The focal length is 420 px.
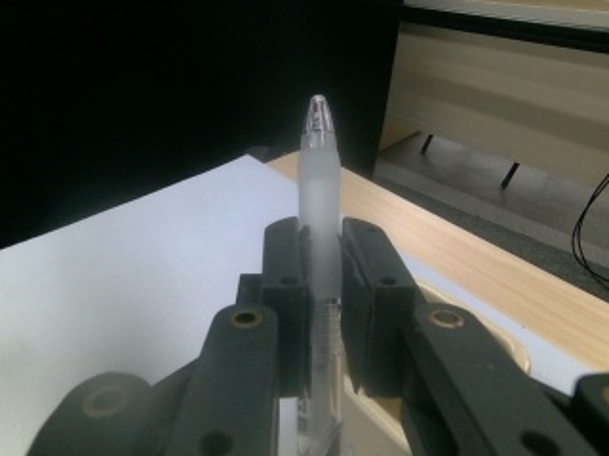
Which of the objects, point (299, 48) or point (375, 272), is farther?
point (299, 48)

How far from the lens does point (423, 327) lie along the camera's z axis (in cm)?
6.6

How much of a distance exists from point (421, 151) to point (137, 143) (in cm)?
153.4

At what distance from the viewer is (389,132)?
2.062m

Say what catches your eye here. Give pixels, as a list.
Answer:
- clear pen [320,179]

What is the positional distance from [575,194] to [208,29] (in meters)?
1.571

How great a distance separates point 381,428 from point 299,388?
104 mm

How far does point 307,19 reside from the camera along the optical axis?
1017 mm

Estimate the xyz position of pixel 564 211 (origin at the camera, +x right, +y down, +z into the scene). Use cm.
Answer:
(98.8, -6.2, 162.1)

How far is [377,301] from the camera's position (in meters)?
0.072

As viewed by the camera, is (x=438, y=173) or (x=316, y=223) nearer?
(x=316, y=223)

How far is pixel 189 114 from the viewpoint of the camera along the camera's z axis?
90.7 cm

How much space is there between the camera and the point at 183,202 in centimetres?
49.2

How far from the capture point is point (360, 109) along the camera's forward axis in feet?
4.199

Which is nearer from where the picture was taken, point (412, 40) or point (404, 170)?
point (412, 40)

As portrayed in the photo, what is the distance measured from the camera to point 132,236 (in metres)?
0.439

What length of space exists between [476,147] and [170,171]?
3.629 ft

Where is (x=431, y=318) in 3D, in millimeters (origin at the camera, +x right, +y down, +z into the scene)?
(21, 15, 69)
